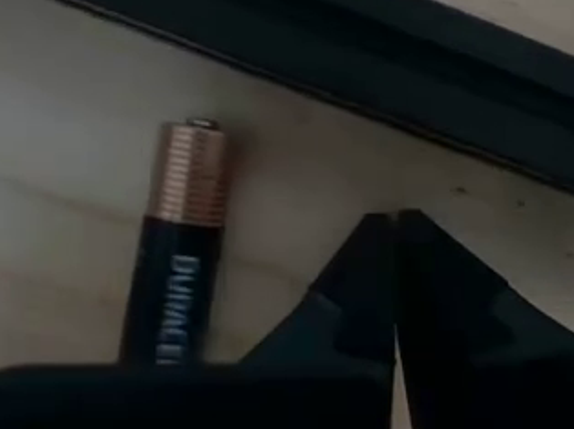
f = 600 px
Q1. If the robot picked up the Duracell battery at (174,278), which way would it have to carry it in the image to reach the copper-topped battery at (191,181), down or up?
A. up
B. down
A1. A

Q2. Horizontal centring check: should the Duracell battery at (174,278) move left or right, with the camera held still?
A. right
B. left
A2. A

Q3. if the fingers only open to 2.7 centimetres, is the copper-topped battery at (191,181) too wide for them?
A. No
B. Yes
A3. A

